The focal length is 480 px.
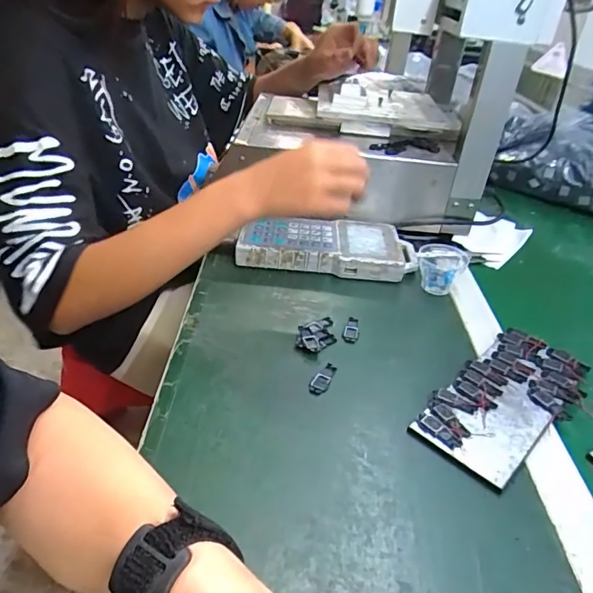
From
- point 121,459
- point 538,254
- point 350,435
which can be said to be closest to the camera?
point 121,459

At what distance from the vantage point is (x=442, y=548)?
0.320m

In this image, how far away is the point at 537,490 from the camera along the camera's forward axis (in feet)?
1.181

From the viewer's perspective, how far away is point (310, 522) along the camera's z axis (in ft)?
1.080

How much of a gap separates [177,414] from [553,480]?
0.298m

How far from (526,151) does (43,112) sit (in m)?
0.742

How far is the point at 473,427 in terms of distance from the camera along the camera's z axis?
398mm

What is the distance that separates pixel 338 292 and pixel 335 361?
0.117m

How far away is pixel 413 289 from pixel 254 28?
4.463 feet

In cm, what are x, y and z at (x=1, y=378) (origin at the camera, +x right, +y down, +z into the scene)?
(-17.8, 4.9, 29.1)

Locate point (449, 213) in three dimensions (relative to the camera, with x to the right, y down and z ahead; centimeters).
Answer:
(20.7, -11.2, 65.2)

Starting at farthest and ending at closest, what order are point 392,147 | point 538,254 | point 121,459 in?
point 538,254 → point 392,147 → point 121,459

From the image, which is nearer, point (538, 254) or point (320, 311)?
point (320, 311)

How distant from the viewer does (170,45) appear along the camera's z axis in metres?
0.760

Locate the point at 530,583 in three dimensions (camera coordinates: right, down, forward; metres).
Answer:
(0.149, 0.183, 0.308)

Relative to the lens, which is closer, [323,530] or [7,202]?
[323,530]

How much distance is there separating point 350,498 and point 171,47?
720 mm

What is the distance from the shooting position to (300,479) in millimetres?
356

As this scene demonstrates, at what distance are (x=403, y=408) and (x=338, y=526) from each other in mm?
123

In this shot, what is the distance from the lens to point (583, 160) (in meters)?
0.793

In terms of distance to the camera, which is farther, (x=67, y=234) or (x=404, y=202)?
(x=404, y=202)

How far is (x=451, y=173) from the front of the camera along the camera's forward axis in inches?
24.37

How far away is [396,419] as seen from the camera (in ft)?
1.328
